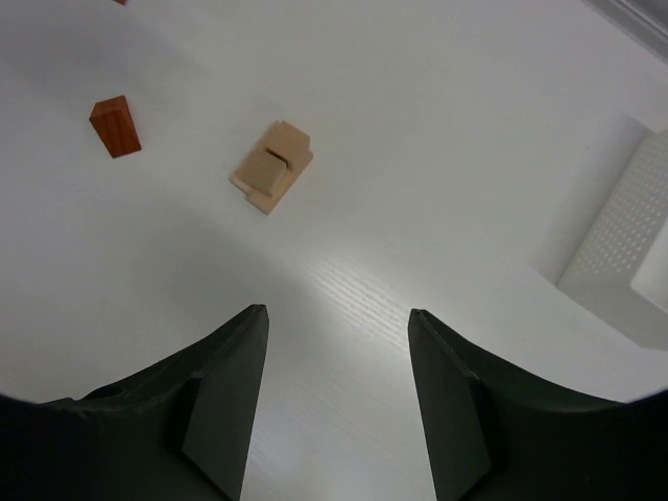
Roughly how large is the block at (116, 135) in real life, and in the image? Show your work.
Actual size ≈ 5.2 cm
Edges: (105, 101), (122, 154)
Size in the image = sqrt((122 - 105)^2 + (154 - 101)^2) = 56 px
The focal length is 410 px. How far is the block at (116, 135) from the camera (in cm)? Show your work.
Distance = focal length * actual size / size in the image = 410 * 5.2 / 56 = 38.1 cm
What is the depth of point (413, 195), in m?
0.422
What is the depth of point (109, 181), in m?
0.395
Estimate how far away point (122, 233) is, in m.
0.393
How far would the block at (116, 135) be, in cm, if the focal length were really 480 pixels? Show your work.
Distance = focal length * actual size / size in the image = 480 * 5.2 / 56 = 44.6 cm
